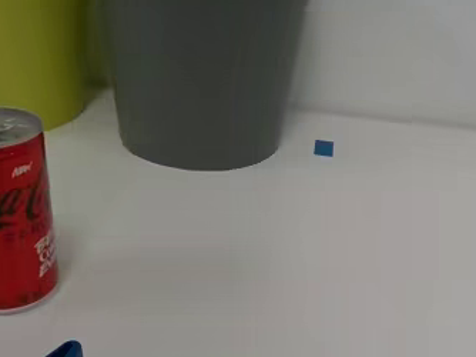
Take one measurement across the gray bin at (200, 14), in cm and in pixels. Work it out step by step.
Physical size ~ 17.2 cm
Opposite edges: (99, 13), (300, 37)
Apparent size = sqrt((300 - 99)**2 + (37 - 13)**2) = 202 px
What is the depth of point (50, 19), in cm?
48.8
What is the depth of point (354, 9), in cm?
60.7
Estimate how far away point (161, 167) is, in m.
0.492
